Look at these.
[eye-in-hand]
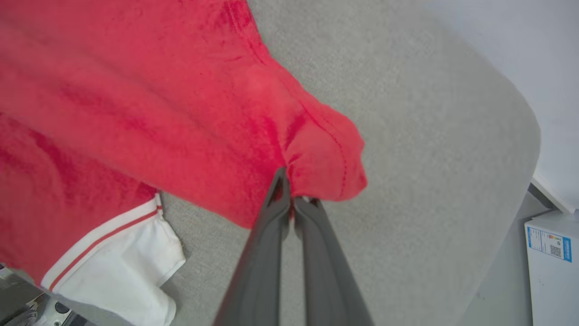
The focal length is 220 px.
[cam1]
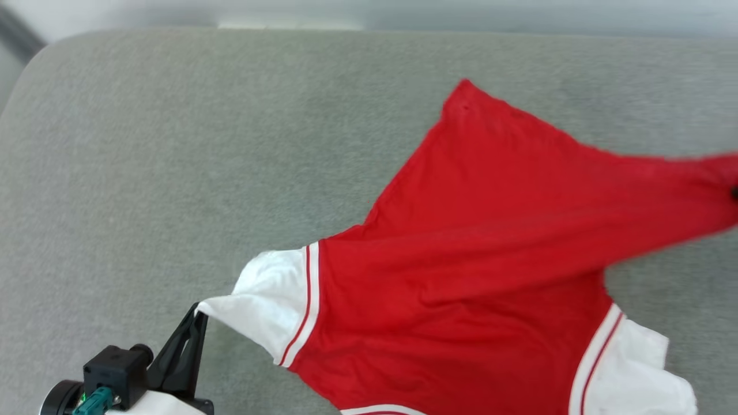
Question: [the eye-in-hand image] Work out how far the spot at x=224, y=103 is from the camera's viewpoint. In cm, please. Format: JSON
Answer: {"answer_cm": 21.1}

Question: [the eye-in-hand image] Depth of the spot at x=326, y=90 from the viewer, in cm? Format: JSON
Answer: {"answer_cm": 22.8}

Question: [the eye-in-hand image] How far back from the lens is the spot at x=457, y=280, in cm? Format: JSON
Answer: {"answer_cm": 25.2}

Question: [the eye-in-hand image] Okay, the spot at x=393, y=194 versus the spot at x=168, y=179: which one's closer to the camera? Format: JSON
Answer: {"answer": "spot at x=168, y=179"}

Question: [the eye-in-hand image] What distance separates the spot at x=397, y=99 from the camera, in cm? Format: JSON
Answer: {"answer_cm": 24.4}

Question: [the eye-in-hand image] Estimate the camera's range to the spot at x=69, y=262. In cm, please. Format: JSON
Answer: {"answer_cm": 18.9}

